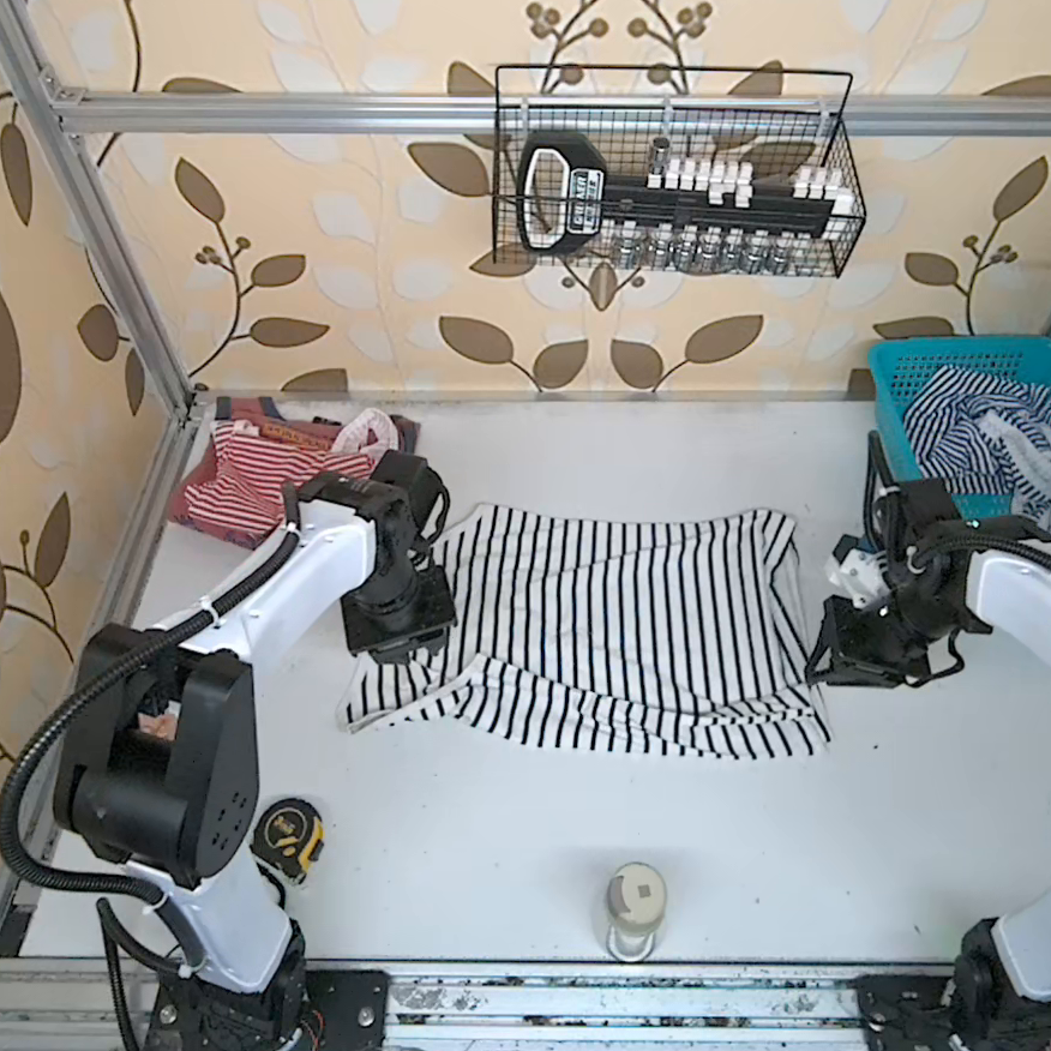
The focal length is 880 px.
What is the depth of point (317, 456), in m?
1.126
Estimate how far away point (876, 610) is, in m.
0.789
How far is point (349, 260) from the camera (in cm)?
109.5
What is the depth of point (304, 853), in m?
0.823
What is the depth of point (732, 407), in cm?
122.0
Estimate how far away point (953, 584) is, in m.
0.664
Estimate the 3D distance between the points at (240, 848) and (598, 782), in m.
0.461
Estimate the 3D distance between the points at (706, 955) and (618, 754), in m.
0.199
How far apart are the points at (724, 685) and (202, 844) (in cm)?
61.6
